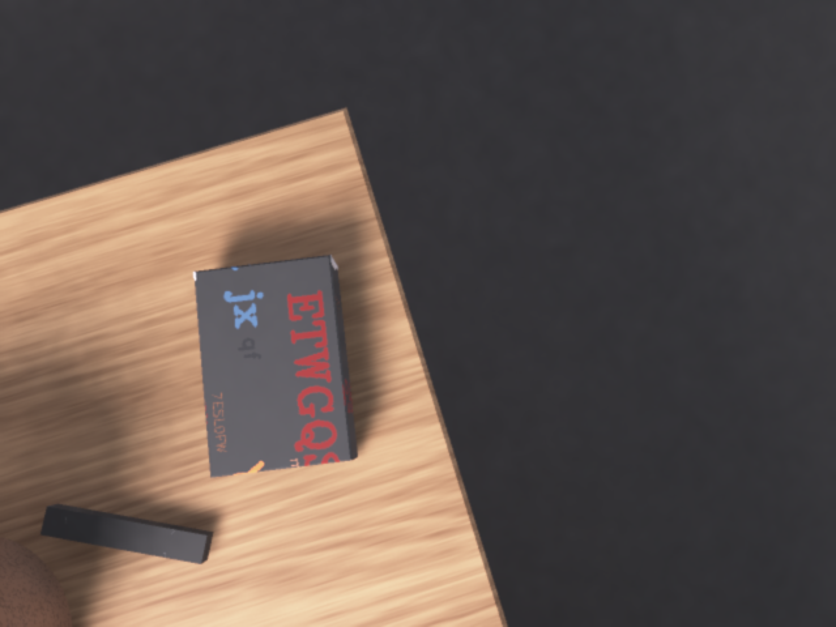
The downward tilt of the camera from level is 82°.
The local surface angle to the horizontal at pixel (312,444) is 0°.
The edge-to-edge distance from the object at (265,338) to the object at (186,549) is 2.4cm.
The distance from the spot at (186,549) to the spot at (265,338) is 9.0cm.
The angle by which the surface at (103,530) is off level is 0°.
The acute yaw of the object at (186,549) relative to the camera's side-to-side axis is 10°.
